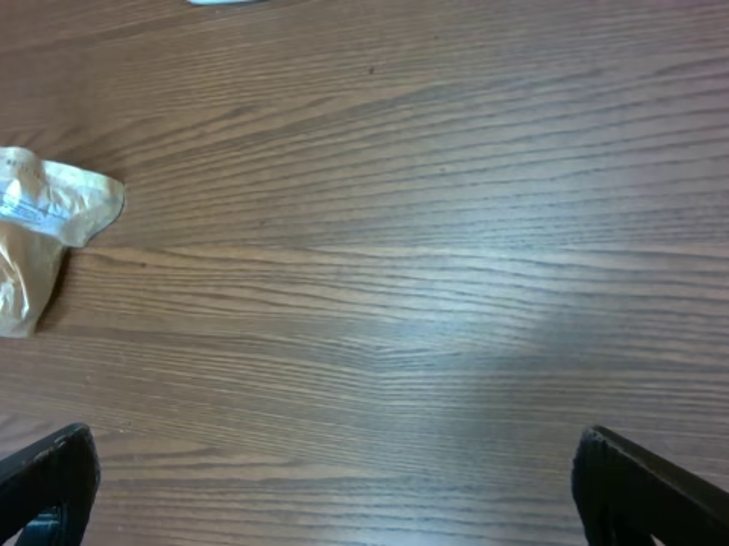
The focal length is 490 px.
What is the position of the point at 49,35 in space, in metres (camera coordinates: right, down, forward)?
(-0.321, -0.242, 0.476)

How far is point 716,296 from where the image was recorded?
310 mm

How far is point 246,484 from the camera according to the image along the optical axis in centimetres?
38.3

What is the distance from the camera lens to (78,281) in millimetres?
443

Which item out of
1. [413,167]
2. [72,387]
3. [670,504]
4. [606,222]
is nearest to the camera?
[670,504]

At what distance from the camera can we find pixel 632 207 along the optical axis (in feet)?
1.069

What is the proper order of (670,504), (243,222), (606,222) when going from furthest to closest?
(243,222) → (606,222) → (670,504)

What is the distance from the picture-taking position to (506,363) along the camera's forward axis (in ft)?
1.112

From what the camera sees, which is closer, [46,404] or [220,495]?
[220,495]

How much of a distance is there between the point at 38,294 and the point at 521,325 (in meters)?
0.418

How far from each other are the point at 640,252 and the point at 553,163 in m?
0.079

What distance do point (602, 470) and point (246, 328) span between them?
13.16 inches

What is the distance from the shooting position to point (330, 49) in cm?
39.1

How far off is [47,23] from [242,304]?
1.209ft

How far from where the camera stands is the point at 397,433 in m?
0.355

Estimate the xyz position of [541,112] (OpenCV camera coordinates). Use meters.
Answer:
(0.121, -0.110, 0.345)

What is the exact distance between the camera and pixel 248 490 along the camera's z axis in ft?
1.255

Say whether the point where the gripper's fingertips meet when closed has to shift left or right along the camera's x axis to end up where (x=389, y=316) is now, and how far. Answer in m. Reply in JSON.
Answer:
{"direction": "right", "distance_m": 0.024}

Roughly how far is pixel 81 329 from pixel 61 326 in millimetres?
24

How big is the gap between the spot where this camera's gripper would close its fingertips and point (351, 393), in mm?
277

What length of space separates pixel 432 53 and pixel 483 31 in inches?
1.53

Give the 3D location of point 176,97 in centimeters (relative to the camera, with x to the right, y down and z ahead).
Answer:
(-16.8, -15.7, 42.7)

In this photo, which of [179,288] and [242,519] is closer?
[242,519]

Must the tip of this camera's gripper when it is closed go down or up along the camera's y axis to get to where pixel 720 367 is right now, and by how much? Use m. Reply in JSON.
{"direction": "down", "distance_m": 0.022}

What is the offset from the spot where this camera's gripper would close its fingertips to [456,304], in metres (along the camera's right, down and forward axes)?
(0.070, -0.013, 0.256)

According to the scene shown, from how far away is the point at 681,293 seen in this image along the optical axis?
1.034ft

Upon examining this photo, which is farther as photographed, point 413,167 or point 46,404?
point 46,404
